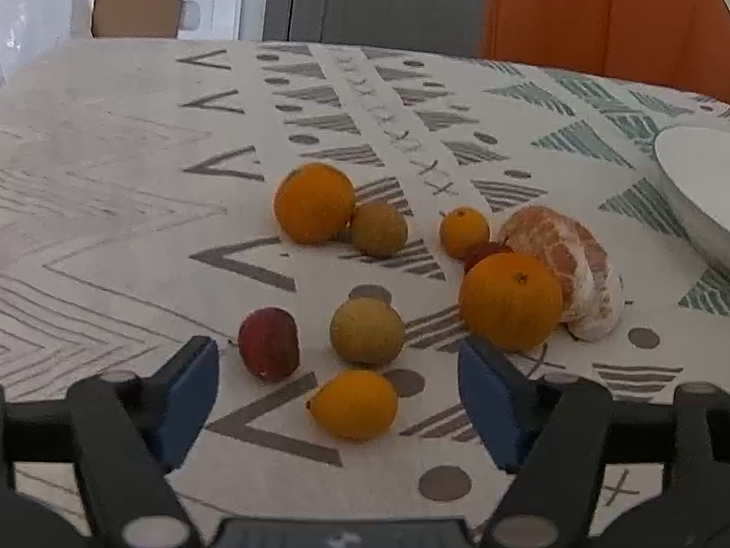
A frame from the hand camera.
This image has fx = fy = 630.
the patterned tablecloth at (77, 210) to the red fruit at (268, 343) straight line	13 cm
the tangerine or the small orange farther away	the tangerine
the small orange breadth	3 cm
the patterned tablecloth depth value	29 cm
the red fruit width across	2 cm
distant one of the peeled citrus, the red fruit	the peeled citrus
